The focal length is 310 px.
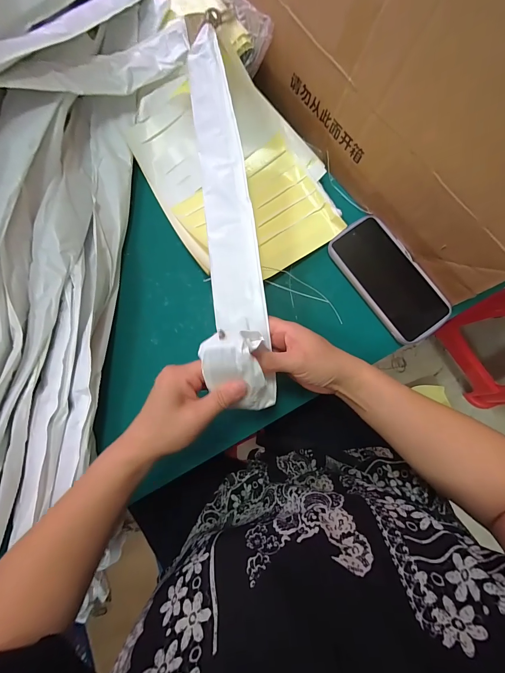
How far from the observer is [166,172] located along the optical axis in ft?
1.380

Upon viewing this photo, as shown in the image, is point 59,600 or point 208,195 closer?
point 59,600

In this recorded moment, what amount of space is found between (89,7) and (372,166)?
42.0 cm

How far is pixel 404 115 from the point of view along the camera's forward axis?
322mm

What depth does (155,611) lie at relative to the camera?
227 millimetres

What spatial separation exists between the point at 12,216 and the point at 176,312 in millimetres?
214

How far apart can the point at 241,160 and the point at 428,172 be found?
7.89 inches

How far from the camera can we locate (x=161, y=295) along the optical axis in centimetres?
40.9

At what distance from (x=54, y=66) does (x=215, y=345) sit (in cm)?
40.0

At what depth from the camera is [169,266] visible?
41.3cm

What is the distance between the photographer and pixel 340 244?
54.6 centimetres

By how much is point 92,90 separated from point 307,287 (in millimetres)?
363

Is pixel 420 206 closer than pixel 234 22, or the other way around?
pixel 420 206

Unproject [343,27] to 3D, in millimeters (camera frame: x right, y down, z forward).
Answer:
(96, -325, 328)

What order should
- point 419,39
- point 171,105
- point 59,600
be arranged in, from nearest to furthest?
point 59,600
point 419,39
point 171,105

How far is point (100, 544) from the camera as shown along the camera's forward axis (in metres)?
0.272

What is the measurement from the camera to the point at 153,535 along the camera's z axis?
1.624ft

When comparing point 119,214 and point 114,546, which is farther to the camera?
point 114,546

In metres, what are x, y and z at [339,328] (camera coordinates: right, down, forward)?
(0.114, -0.010, 0.406)

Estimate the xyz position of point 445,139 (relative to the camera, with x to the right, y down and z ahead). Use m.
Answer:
(0.188, -0.193, 0.305)

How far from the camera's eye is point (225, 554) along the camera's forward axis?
239 millimetres

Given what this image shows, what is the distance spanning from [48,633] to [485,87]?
0.574 metres

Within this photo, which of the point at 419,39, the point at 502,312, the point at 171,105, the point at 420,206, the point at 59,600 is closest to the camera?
the point at 59,600
